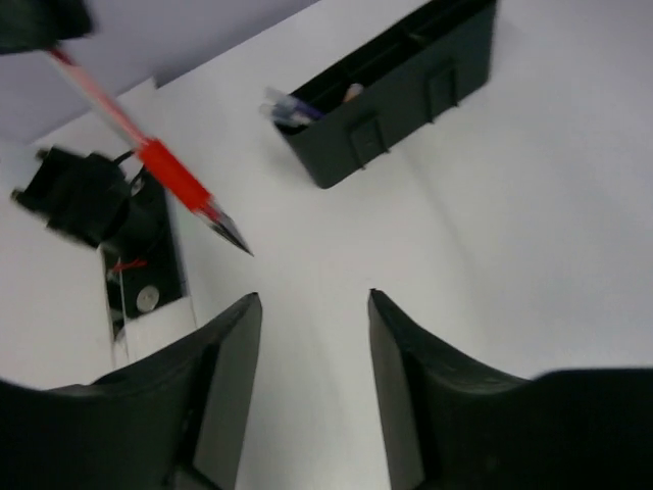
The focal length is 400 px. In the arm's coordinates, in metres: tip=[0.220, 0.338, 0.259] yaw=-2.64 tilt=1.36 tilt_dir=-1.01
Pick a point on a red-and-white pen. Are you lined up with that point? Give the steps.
Red-and-white pen: at (161, 163)
Where the gripper would land if lowered vertically: (395, 388)
Gap right in the picture ≈ -0.047 m
Gap up in the picture ≈ 0.044 m
Picture right, in the arm's axes = (cos(yaw), sin(yaw)) = (cos(-2.64), sin(-2.64)) = (-0.877, -0.481)
Picture up, in the arm's axes = (-sin(yaw), cos(yaw)) = (0.481, -0.877)
Move = gap right × picture right + gap up × picture up = -0.047 × (-0.877, -0.481) + 0.044 × (0.481, -0.877) = (0.062, -0.016) m
Target = tip + move = (0.220, 0.338) + (0.062, -0.016) = (0.282, 0.322) m
Length of the move = √(0.062² + (-0.016)²) = 0.064 m
Lined up (within 0.02 m)? 0.064 ≥ 0.02, so no
